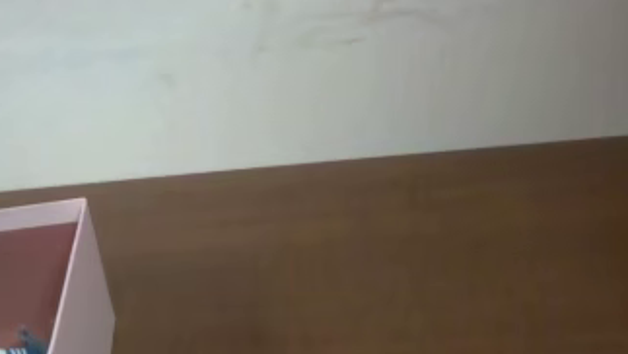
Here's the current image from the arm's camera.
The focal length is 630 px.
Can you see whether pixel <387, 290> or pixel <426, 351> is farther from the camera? pixel <387, 290>
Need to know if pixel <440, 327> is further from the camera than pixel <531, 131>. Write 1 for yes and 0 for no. 0
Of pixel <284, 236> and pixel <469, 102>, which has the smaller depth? pixel <284, 236>
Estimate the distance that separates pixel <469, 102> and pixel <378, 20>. 0.113 metres
